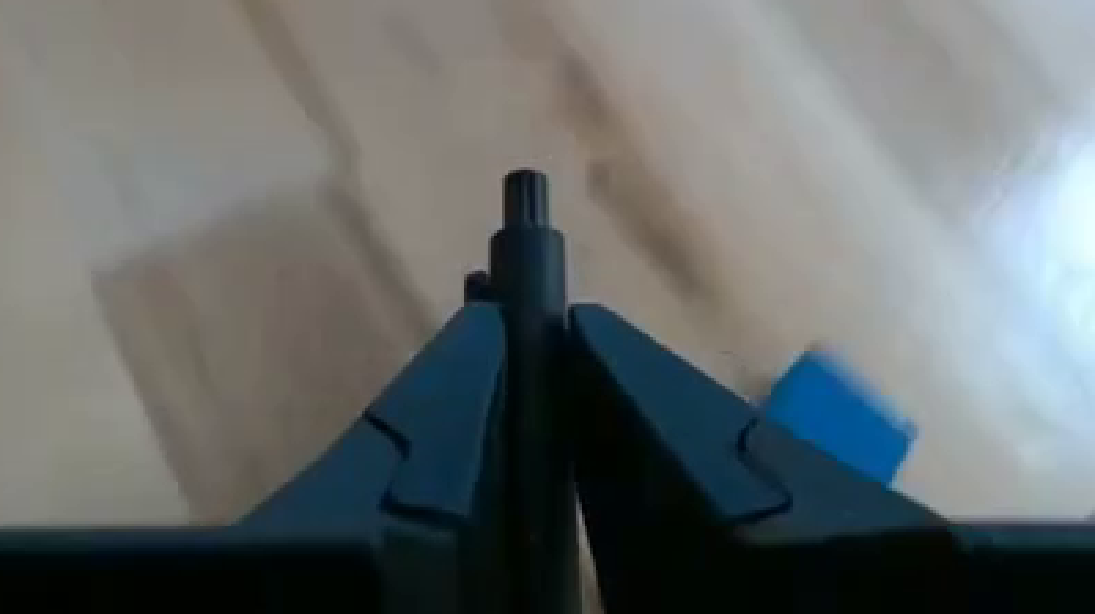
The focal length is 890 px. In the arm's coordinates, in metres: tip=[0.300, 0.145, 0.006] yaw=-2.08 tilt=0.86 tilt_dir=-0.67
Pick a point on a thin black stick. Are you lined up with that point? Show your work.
Thin black stick: at (525, 215)
Spot straight below the gripper: (509, 381)
Offset right in the picture: about -0.001 m
Offset up in the picture: about 0.017 m
Picture right, in the arm's axes = (cos(yaw), sin(yaw)) = (cos(-2.08), sin(-2.08)) = (-0.487, -0.873)
Picture up, in the arm's axes = (-sin(yaw), cos(yaw)) = (0.873, -0.487)
Move = offset right * picture right + offset up * picture up = -0.001 * (-0.487, -0.873) + 0.017 * (0.873, -0.487) = (0.015, -0.007) m
Target = tip + move = (0.300, 0.145) + (0.015, -0.007) = (0.315, 0.138) m
Distance to move = sqrt(0.015^2 + (-0.007)^2) = 0.017 m
Lined up (within 0.02 m)? 0.017 < 0.02, so yes
